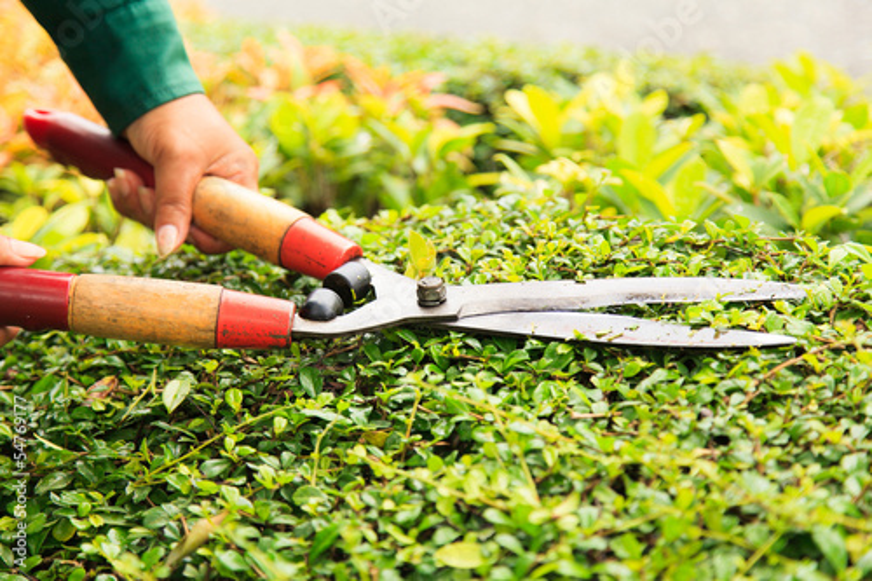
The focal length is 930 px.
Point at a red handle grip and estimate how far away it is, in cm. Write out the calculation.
Pixel: (210, 198)
Endpoints: (25, 117), (356, 257)
Span in pixels = √((356 - 25)² + (257 - 117)²) = 359 px
Real span ≈ 24.7 cm
Distance = focal length × real span / span in pixels = 930 × 24.7 / 359 = 64.0 cm
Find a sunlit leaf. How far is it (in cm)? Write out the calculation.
Pixel: (810, 128)
Endpoints: (796, 163), (824, 96)
Span in pixels = √((824 - 796)² + (163 - 96)²) = 73 px
Real span ≈ 5.8 cm
Distance = focal length × real span / span in pixels = 930 × 5.8 / 73 = 73.9 cm
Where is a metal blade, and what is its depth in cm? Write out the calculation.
Pixel: (527, 300)
Endpoints: (297, 318), (799, 287)
Span in pixels = √((799 - 297)² + (318 - 287)²) = 503 px
Real span ≈ 30.2 cm
Distance = focal length × real span / span in pixels = 930 × 30.2 / 503 = 55.8 cm
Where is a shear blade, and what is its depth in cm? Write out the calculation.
Pixel: (607, 330)
Endpoints: (433, 323), (792, 341)
Span in pixels = √((792 - 433)² + (341 - 323)²) = 359 px
Real span ≈ 20.9 cm
Distance = focal length × real span / span in pixels = 930 × 20.9 / 359 = 54.1 cm
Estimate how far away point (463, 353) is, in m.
0.55
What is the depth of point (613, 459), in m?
0.47
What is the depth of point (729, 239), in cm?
61.4
